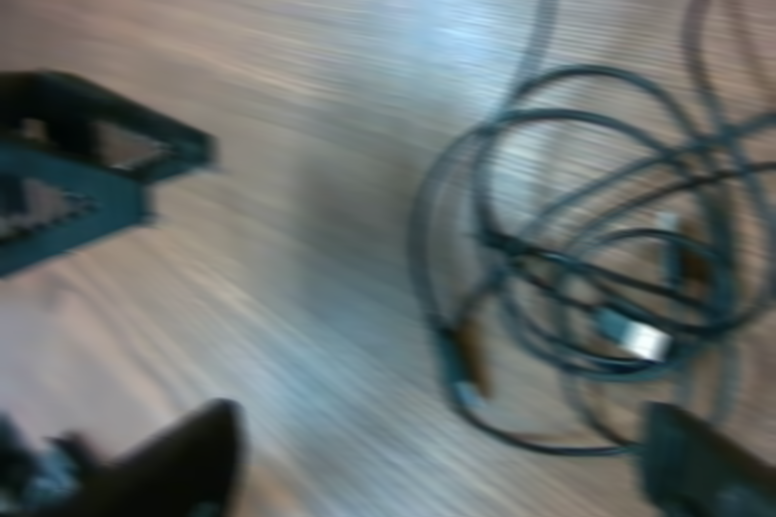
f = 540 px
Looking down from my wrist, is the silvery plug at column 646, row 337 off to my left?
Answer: No.
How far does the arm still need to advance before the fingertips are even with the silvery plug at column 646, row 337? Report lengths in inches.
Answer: 4.4
